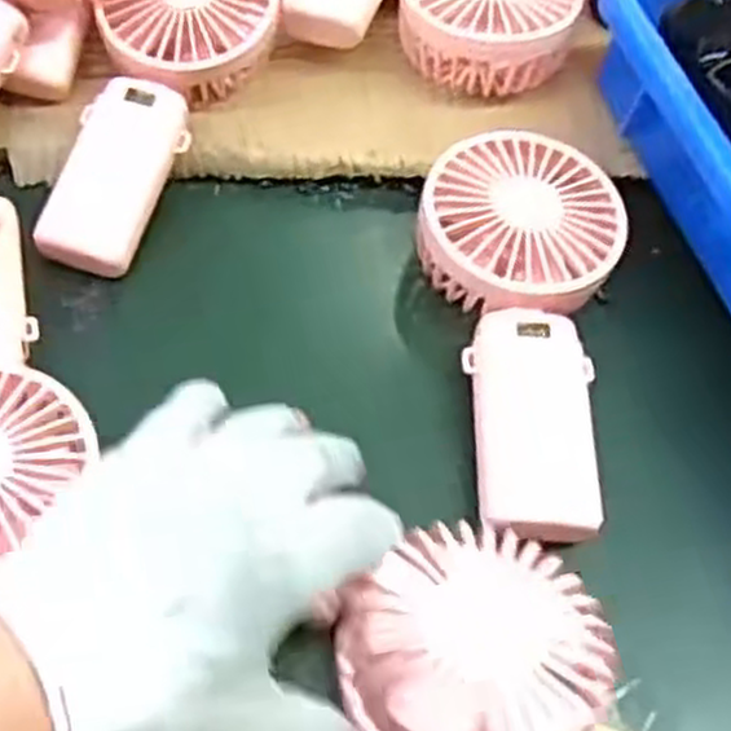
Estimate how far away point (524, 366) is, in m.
0.395
